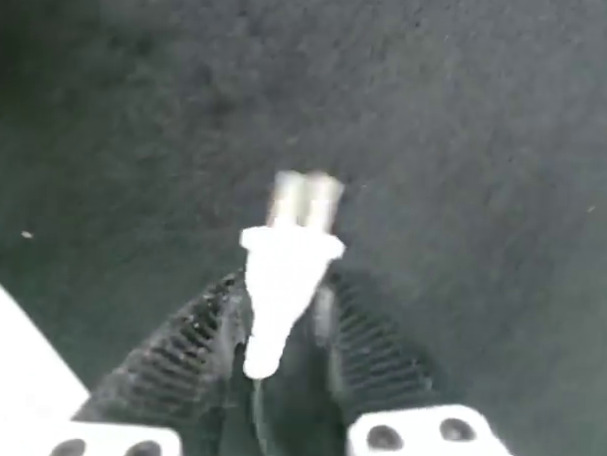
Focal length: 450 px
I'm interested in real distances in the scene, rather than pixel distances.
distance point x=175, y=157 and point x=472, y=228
around 8.5 cm
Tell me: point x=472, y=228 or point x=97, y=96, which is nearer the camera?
point x=97, y=96
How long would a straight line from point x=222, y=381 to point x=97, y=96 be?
around 7.5 cm
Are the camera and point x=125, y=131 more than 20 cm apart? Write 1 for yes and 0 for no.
0
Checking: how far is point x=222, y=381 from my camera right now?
around 9.5 cm
